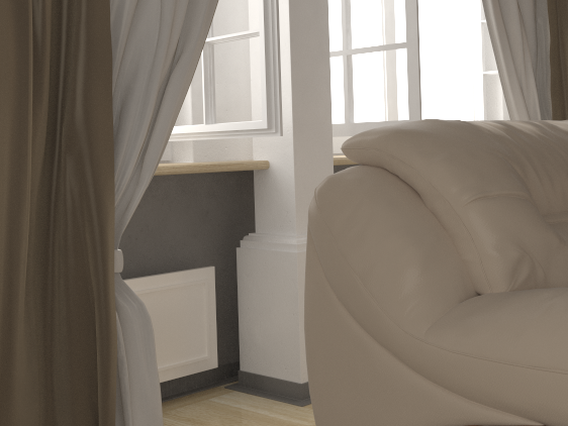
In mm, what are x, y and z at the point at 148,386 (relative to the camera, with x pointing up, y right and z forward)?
(-406, -319, 2162)

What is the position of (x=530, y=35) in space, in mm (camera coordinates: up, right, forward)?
(695, 966, 3446)

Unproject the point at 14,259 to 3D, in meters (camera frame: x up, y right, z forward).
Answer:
(-0.09, -0.55, 1.87)

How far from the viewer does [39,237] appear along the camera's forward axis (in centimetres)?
201

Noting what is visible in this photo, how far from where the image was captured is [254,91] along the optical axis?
3.14 metres

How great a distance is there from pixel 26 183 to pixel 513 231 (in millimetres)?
1003

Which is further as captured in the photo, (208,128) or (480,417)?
(208,128)

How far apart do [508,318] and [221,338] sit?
182 centimetres

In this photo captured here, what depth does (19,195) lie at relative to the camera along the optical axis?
186 cm

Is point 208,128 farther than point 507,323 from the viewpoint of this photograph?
Yes

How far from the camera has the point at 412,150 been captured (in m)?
1.91

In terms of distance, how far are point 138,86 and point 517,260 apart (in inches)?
38.4

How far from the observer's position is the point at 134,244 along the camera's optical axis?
3024 millimetres

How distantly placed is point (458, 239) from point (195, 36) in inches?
34.3

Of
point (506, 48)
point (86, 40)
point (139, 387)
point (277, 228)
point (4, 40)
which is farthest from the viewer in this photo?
point (506, 48)

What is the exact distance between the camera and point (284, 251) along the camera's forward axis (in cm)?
302

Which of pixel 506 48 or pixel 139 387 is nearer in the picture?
pixel 139 387

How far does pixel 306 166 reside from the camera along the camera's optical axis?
10.1 feet

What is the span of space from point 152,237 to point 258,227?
14.7 inches

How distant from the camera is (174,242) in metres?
3.14

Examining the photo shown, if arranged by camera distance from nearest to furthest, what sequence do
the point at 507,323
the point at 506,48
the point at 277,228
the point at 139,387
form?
the point at 507,323 < the point at 139,387 < the point at 277,228 < the point at 506,48

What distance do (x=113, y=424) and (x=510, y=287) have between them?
35.5 inches

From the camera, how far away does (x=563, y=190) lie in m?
2.07
